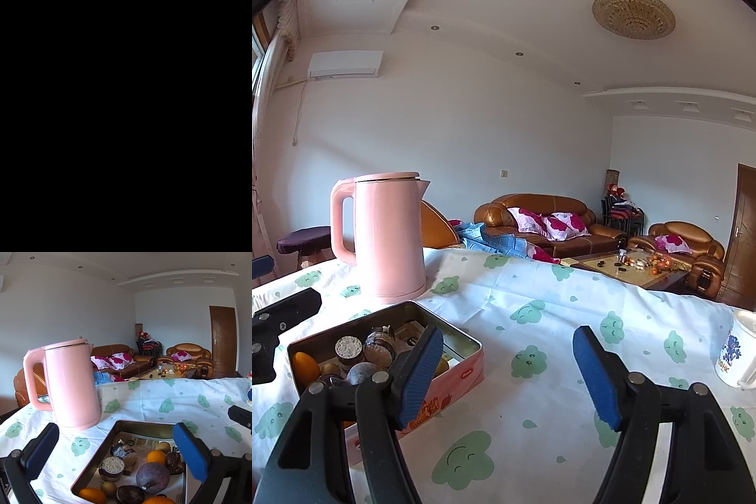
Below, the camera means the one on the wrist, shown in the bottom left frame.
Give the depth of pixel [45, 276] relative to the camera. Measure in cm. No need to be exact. 183 centimetres.
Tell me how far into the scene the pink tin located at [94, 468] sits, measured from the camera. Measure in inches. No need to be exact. 8 inches.
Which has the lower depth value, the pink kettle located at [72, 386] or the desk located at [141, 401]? The pink kettle.
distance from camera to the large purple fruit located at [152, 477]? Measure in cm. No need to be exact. 15 centimetres.
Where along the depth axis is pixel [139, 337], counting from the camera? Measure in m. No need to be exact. 4.32 metres.
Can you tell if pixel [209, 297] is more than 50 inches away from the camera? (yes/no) Yes.
